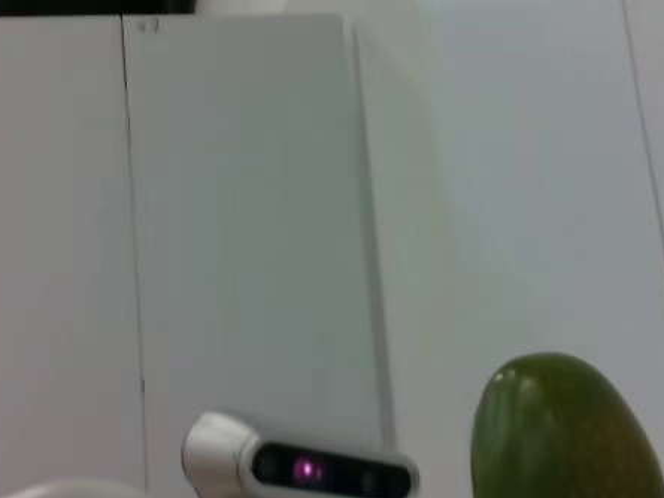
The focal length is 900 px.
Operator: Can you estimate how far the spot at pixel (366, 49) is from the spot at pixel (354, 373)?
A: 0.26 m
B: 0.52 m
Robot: B
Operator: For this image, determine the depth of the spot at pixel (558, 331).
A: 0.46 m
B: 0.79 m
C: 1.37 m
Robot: B
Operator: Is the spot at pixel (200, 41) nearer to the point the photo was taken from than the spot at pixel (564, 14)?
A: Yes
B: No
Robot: B
